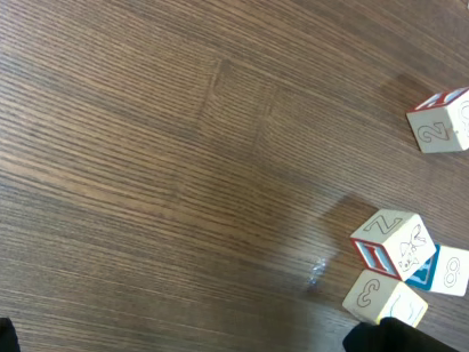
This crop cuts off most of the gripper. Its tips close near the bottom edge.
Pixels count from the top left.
Q: How should I move, left or right, to get my gripper in line with the block at x=450, y=120? Answer in JSON.
A: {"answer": "right"}
Q: What's the sideways correction so the jaws line up with the cube at x=381, y=297 in centimetres? Answer in JSON. Positive means left.
A: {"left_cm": -11.0}
Q: Gripper vs the block at x=450, y=120 in the camera picture: move up or move down to point straight at it? Answer in JSON.
A: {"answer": "up"}
